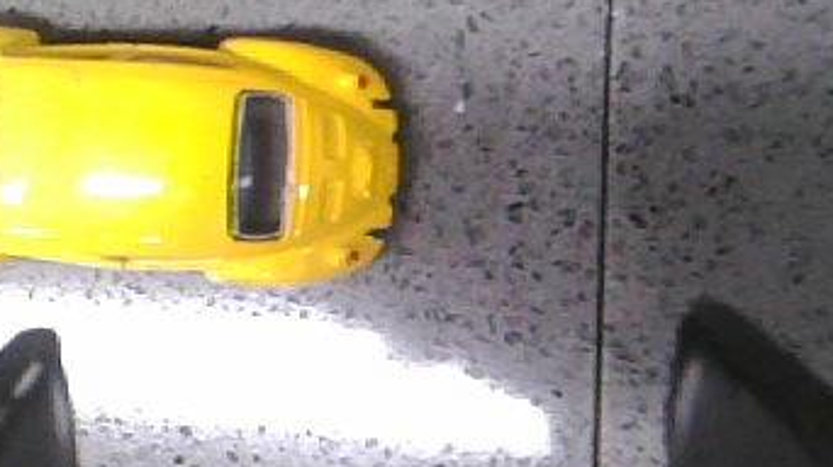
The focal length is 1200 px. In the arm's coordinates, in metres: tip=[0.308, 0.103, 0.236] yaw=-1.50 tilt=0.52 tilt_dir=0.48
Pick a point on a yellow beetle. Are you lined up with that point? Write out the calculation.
Yellow beetle: pixel (132, 156)
Going straight down, the gripper lands at: (531, 311)
Gap right in the image ≈ -0.063 m
Gap up in the image ≈ 0.031 m
Image right, in the arm's axes = (cos(yaw), sin(yaw)) = (cos(-1.50), sin(-1.50)) = (0.071, -0.997)
Image up, in the arm's axes = (-sin(yaw), cos(yaw)) = (0.997, 0.071)
Move = gap right × image right + gap up × image up = -0.063 × (0.071, -0.997) + 0.031 × (0.997, 0.071) = (0.026, 0.065) m
Goal = tip + move = (0.308, 0.103) + (0.026, 0.065) = (0.334, 0.168) m
Distance to move = √(0.026² + 0.065²) = 0.070 m
Lined up (within 0.02 m)? 0.070 ≥ 0.02, so no
